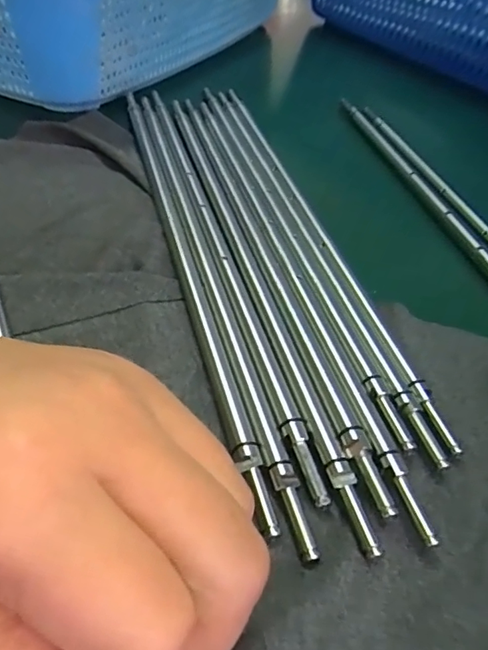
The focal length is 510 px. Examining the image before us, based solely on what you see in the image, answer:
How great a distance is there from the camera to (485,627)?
0.427 feet

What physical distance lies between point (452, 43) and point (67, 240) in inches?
14.00

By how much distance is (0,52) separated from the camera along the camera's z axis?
281mm

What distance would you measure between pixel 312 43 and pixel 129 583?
51.8 centimetres

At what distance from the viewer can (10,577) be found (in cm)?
8.0

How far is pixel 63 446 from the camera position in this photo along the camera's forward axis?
8.8 cm

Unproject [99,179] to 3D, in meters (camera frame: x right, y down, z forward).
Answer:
(-0.073, -0.074, 0.260)

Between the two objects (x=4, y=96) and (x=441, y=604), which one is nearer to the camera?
(x=441, y=604)

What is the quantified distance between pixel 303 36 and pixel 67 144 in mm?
343

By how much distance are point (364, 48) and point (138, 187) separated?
294 millimetres

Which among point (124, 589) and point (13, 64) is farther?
point (13, 64)

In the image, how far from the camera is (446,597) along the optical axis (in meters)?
0.14

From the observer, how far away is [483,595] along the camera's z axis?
0.14 m

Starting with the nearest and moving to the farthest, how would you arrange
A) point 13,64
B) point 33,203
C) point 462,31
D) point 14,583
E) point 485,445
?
1. point 14,583
2. point 485,445
3. point 33,203
4. point 13,64
5. point 462,31

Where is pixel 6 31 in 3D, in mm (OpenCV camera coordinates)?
(-125, -154, 270)

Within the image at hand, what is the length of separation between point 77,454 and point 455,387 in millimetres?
142

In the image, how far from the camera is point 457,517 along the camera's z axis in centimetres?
15.1

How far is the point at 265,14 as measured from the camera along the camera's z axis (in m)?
0.45

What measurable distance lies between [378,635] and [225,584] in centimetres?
5.5

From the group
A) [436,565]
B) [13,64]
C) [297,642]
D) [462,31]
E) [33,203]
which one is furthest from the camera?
[462,31]

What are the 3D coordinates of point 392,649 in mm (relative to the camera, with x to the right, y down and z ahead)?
(36, 78, 124)

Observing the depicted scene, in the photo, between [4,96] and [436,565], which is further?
[4,96]

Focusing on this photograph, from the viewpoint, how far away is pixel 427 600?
13.4 cm
